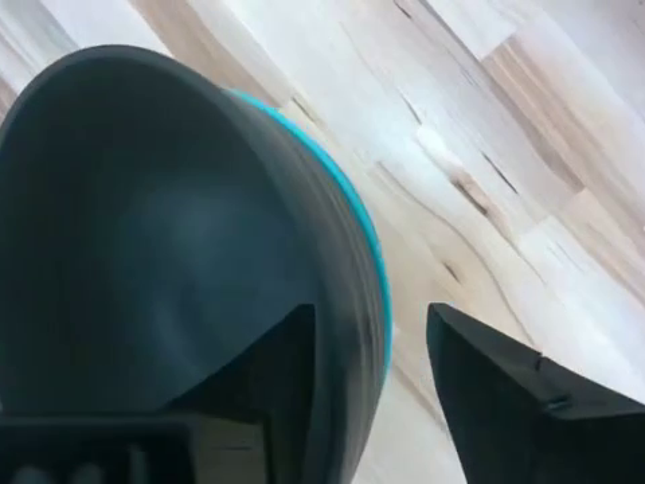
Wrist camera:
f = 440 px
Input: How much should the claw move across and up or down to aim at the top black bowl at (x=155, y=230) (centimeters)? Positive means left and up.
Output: (+7.6, +0.3)
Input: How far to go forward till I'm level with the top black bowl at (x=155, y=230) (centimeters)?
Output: 6.0
